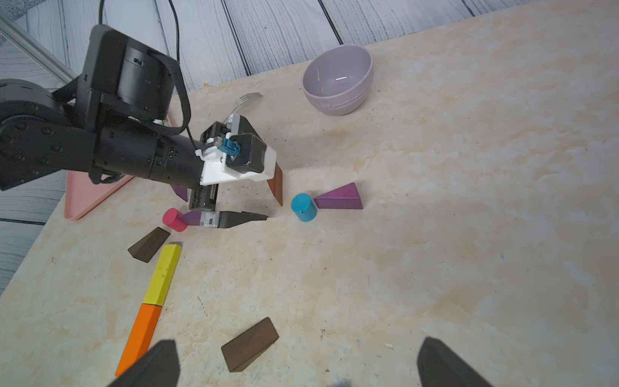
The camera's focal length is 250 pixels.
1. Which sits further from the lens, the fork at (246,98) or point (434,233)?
fork at (246,98)
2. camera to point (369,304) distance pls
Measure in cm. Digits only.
28.4
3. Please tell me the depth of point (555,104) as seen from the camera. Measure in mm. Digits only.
325
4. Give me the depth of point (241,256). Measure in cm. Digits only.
36.7
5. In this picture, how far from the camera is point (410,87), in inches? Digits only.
16.3
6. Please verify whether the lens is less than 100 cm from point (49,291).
Yes.
